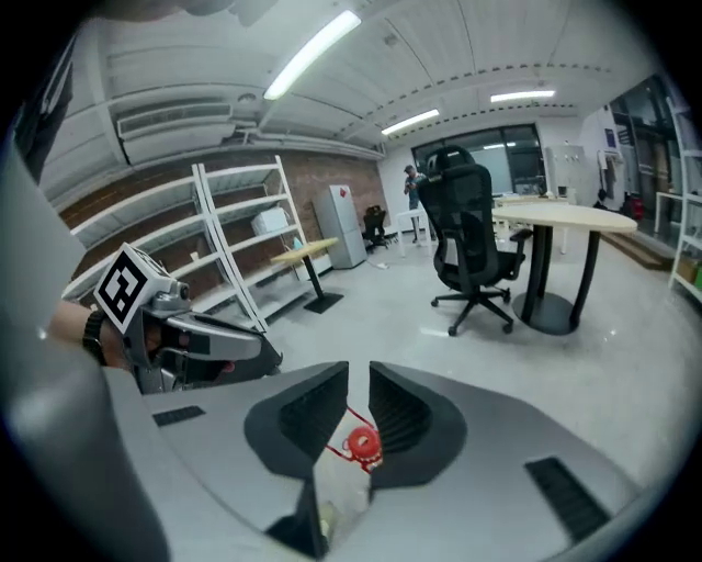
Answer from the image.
The distance from the camera to the spot at (480, 224) is 68.6 cm.
Of the spot at (452, 311) and the spot at (410, 214), the one in front from the camera's view is the spot at (452, 311).
In this photo, of the spot at (355, 392) and the spot at (466, 197), the one closer to the camera is the spot at (466, 197).
From the camera, the spot at (248, 235) is more distant than the spot at (442, 345) by 115.1 cm.
distance from the spot at (466, 197) to the spot at (452, 311) is roughly 90.6 cm
The real-world distance between the spot at (480, 224) and the spot at (248, 235) is approximately 266.6 cm.
